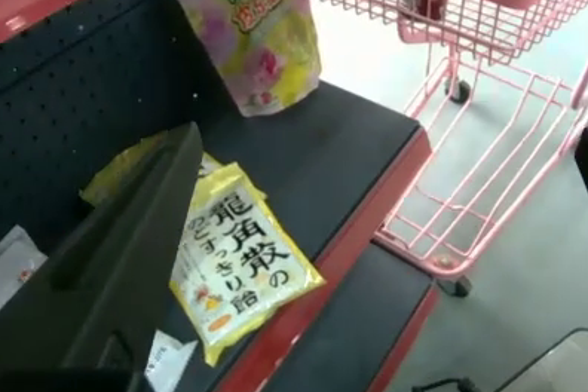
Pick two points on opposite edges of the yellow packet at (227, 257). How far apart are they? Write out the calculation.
Actual span ≈ 12.4 cm
Opposite edges: (175, 296), (277, 221)
Apparent span = √((277 - 175)² + (296 - 221)²) = 127 px
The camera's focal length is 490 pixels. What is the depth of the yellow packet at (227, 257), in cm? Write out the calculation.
Distance from the camera = focal length × actual span / apparent span = 490 × 12.4 / 127 = 47.8 cm
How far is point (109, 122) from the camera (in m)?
0.58
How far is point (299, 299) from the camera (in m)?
0.50
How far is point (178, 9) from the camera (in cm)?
59.0
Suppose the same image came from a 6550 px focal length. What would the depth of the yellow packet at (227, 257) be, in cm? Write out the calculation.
Distance from the camera = focal length × actual span / apparent span = 6550 × 12.4 / 127 = 639.5 cm
